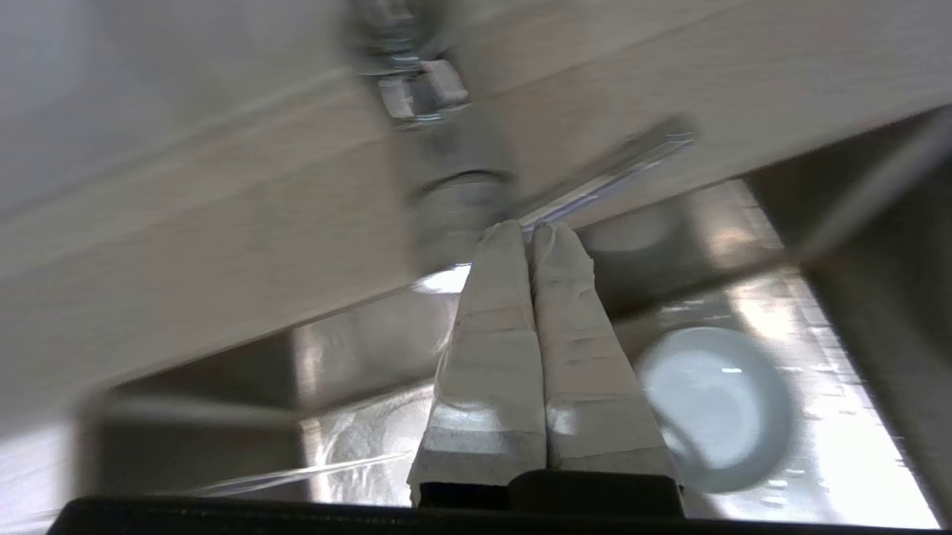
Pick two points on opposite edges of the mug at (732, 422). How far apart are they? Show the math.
Actual size ≈ 12.4 cm
Edge pixels: (688, 327), (760, 481)
Apparent size = √((760 − 688)² + (481 − 327)²) = 170 px
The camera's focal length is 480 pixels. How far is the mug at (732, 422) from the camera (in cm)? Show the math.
Depth = focal length × actual size ÷ apparent size = 480 × 12.4 ÷ 170 = 35.0 cm
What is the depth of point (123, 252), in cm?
30.4
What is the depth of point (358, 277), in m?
0.267
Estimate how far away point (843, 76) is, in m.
0.235
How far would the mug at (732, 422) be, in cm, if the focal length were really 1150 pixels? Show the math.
Depth = focal length × actual size ÷ apparent size = 1150 × 12.4 ÷ 170 = 83.9 cm
